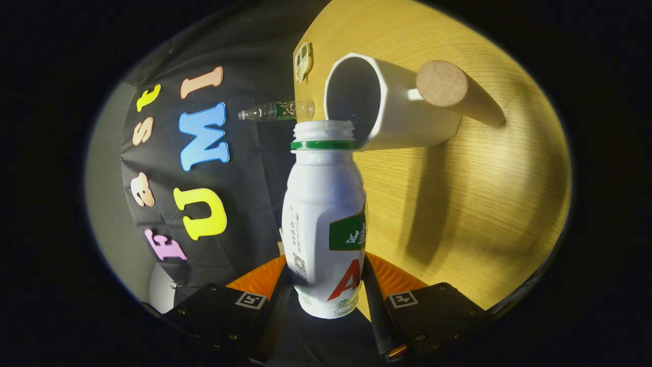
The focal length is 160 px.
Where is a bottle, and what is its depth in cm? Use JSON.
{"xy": [324, 218], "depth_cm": 8.3}
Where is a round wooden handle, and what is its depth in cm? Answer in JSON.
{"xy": [449, 89], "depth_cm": 3.4}
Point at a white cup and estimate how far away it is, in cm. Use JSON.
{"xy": [390, 108], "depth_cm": 7.1}
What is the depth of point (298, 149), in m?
0.087
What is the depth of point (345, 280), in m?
0.093
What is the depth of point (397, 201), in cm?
20.8
